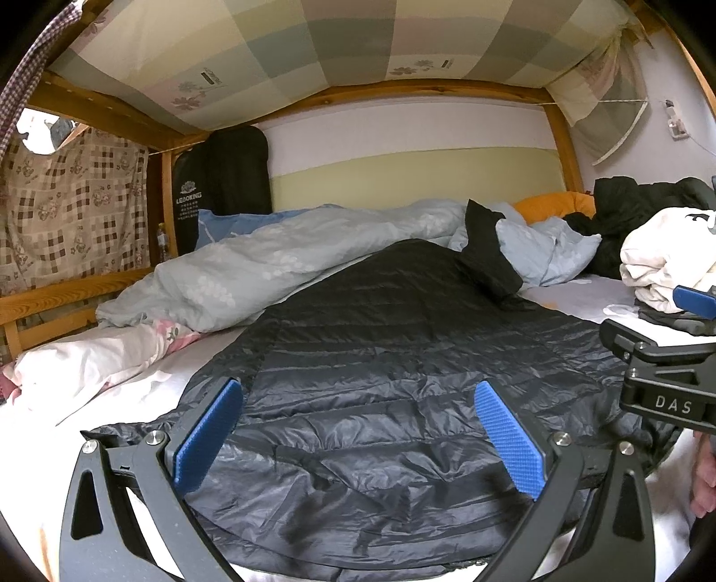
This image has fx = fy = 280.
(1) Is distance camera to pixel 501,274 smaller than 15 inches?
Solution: no
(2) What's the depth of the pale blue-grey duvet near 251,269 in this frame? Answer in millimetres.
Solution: 681 millimetres
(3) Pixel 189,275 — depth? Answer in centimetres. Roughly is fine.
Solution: 70 centimetres
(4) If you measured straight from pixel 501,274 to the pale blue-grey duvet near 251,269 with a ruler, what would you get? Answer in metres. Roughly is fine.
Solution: 0.63 metres
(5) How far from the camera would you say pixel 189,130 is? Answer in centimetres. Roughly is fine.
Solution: 92 centimetres
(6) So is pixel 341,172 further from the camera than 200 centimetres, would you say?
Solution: no
